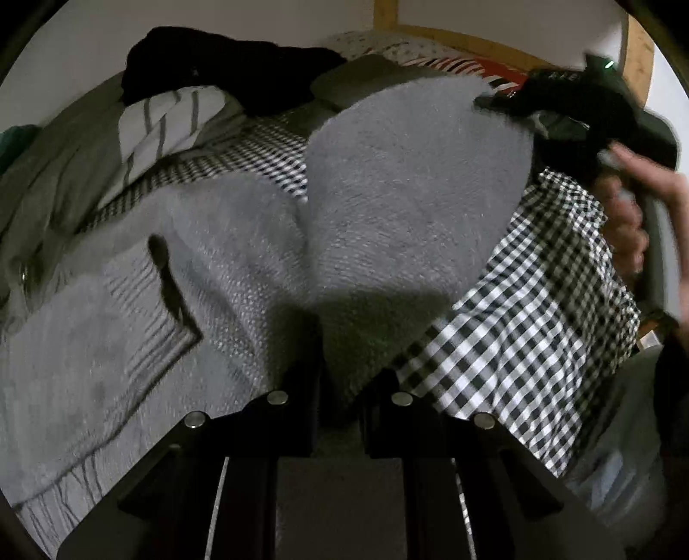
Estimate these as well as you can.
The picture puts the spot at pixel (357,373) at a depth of 94 mm.
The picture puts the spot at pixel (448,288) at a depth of 110 mm.
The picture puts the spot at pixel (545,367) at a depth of 141 mm.
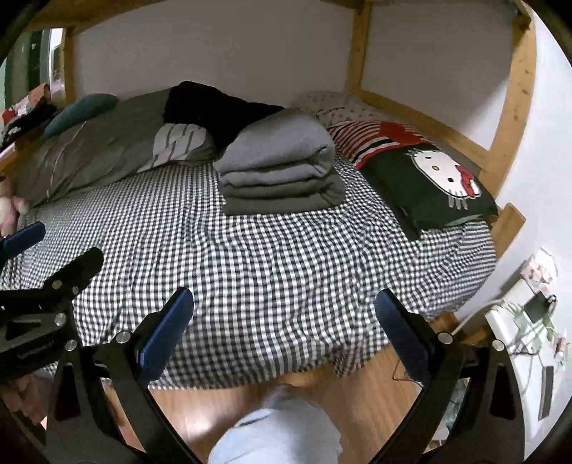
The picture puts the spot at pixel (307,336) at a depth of 339 mm.
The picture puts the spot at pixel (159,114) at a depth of 733 mm.
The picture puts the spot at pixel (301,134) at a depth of 423 mm.
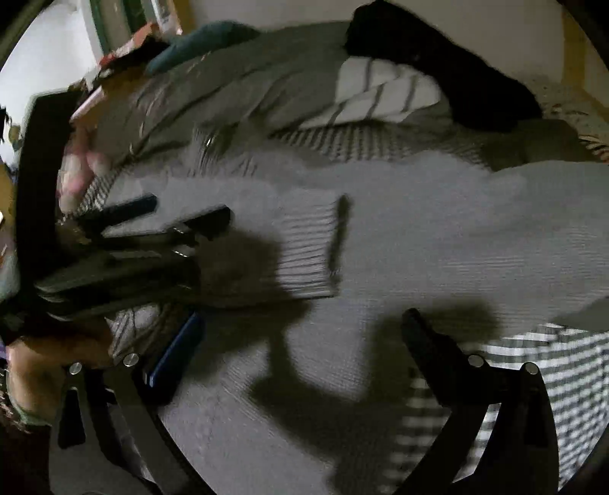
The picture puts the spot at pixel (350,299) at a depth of 167 mm.
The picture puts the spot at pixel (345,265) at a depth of 184 mm.
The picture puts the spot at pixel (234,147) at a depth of 311 mm.
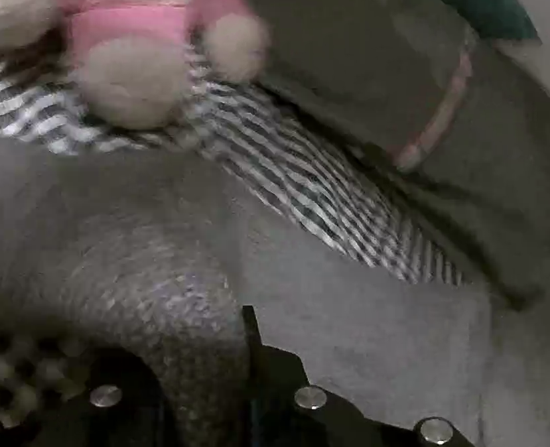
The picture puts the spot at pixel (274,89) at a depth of 366 mm.
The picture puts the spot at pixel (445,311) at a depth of 271 mm.
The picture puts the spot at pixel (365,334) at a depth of 218 mm.
